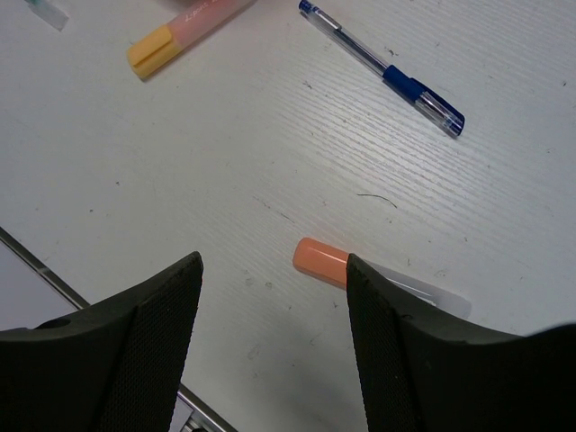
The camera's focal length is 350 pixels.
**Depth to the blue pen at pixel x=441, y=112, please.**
~23.0 centimetres

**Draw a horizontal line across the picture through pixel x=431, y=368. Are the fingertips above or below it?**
Above

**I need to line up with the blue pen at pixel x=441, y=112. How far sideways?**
Right 10.6 centimetres

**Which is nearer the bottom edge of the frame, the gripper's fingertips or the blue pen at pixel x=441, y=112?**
The gripper's fingertips

